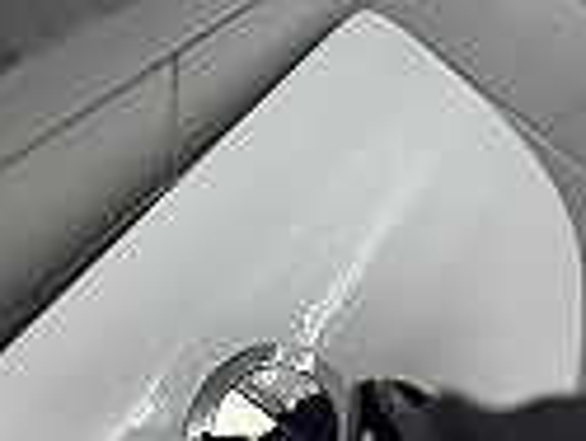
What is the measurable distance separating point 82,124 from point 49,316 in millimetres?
65

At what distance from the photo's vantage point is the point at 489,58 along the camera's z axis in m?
0.281

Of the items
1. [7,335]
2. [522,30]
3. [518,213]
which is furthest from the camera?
[522,30]

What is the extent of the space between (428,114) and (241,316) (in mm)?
150

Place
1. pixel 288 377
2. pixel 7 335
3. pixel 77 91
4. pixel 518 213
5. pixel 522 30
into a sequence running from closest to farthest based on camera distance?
pixel 77 91, pixel 288 377, pixel 7 335, pixel 518 213, pixel 522 30

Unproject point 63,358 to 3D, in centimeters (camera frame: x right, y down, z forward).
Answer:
(-7.3, 4.4, 13.5)

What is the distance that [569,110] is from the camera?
0.885 feet

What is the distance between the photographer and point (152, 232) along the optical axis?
0.162 m

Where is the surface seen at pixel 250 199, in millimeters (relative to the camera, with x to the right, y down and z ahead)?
(-17, -9, 177)

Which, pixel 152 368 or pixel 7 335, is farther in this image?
pixel 7 335

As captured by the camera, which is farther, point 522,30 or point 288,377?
point 522,30

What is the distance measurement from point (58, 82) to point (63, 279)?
103mm

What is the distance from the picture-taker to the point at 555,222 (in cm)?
21.0

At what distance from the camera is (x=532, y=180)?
0.221 meters

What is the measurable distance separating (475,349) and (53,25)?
174 mm

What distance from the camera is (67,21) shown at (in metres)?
0.101

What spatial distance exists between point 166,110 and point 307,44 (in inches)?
4.49

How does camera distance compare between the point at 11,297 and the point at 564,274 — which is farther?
the point at 564,274

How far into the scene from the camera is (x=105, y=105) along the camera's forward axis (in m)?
0.132

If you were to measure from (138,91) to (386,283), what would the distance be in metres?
0.116

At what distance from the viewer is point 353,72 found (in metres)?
0.229

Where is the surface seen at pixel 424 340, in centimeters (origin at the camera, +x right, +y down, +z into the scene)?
(5.2, 4.7, 16.2)

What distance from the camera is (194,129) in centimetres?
19.4
